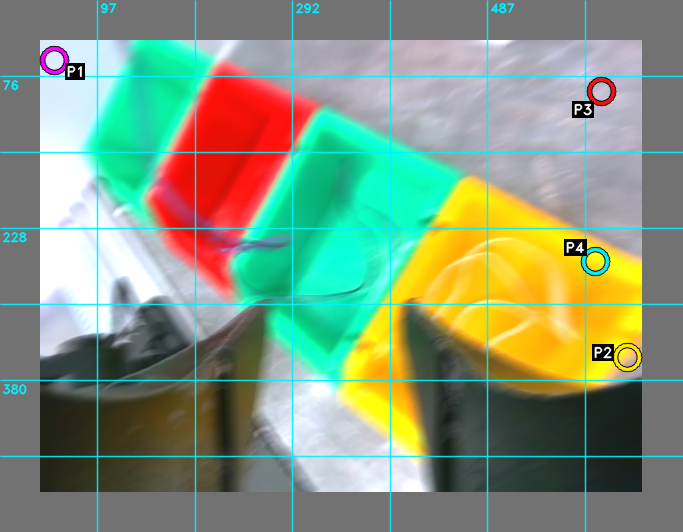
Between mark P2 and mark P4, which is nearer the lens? Mark P4.
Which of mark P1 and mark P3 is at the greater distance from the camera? Mark P1.
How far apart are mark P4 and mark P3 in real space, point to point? 16.0 cm.
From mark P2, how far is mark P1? 58.2 cm.
